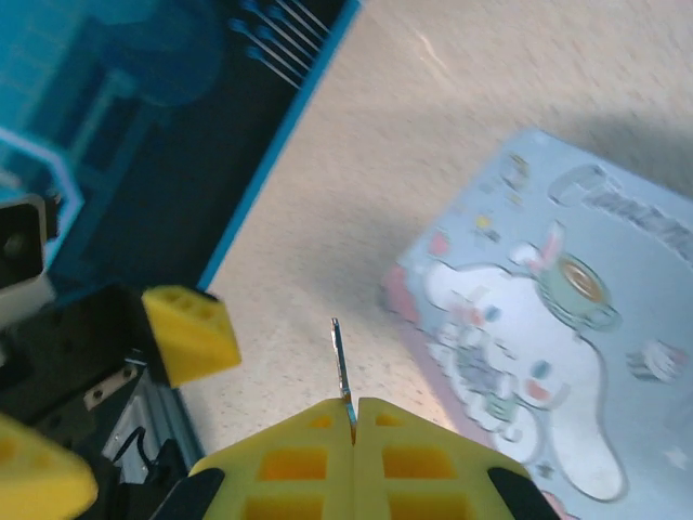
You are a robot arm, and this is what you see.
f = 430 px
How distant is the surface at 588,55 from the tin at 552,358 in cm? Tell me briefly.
approx 25.3 centimeters

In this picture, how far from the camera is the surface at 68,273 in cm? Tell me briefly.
About 62.5 centimeters from the camera.

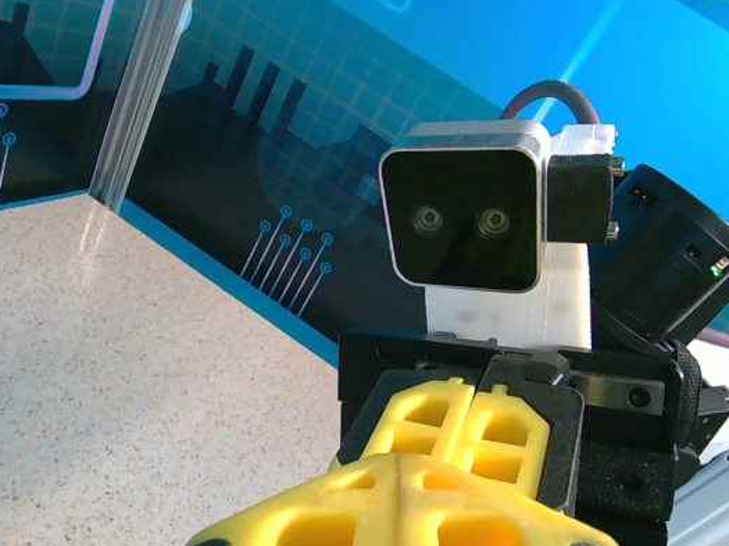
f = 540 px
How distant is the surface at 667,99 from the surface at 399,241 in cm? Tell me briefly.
approx 59.7 centimeters

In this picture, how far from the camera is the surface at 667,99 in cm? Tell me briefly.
About 60.9 centimeters from the camera.

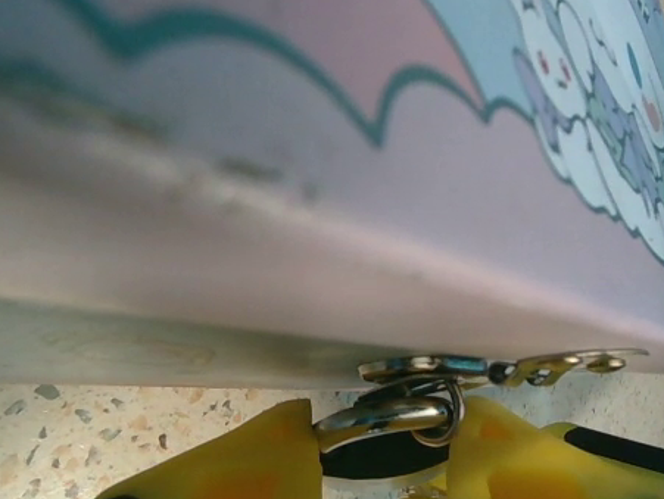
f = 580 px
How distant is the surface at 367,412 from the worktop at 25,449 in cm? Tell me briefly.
approx 7.3 centimeters

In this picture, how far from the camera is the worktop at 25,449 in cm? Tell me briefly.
About 11.4 centimeters from the camera.

